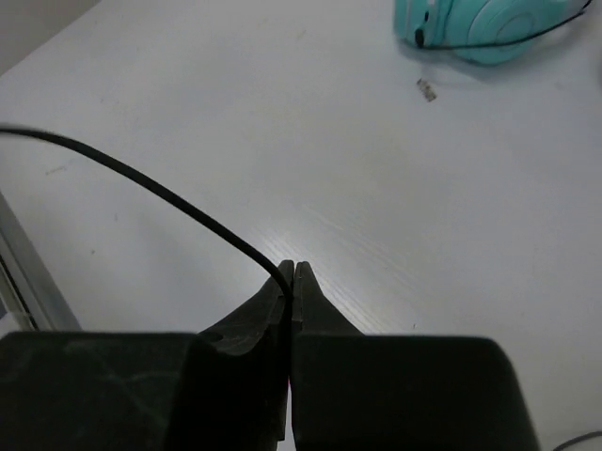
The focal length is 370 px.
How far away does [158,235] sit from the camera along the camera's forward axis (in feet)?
1.157

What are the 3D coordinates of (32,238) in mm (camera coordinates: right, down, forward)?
(-295, 16, 389)

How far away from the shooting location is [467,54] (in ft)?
1.117

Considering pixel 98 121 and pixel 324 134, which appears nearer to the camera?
pixel 324 134

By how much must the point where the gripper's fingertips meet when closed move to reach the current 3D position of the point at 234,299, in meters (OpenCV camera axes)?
(-0.056, 0.044, 0.157)

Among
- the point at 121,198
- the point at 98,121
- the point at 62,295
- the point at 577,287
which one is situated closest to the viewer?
the point at 577,287

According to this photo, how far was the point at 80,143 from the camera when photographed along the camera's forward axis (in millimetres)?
425

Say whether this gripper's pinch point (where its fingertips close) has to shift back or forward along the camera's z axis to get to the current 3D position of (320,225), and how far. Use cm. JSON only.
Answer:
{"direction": "forward", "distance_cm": 17.0}

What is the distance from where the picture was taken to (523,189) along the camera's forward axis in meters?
0.293

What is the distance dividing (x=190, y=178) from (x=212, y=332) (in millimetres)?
322

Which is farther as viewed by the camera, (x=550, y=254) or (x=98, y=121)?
(x=98, y=121)

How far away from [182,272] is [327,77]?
0.250m

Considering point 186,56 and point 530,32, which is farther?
point 186,56

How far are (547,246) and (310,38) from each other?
33.3 centimetres

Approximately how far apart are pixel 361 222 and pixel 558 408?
181 mm

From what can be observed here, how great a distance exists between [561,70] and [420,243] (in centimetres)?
21.6

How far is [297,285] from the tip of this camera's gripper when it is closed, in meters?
0.035

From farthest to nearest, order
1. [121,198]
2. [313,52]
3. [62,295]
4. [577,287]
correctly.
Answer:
[313,52], [121,198], [62,295], [577,287]

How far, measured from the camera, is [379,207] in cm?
31.5

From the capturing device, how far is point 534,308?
9.97 inches

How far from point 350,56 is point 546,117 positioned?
0.670ft

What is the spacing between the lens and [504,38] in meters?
0.314

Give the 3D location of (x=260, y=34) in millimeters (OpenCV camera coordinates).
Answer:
(-61, -235, 456)

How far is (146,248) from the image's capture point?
34.9 centimetres

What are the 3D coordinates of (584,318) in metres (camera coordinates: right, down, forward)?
(0.184, 0.064, 0.244)

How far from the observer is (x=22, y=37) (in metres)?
0.544

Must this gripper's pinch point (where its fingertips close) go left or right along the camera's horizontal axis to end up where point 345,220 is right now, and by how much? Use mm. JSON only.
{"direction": "right", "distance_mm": 37}
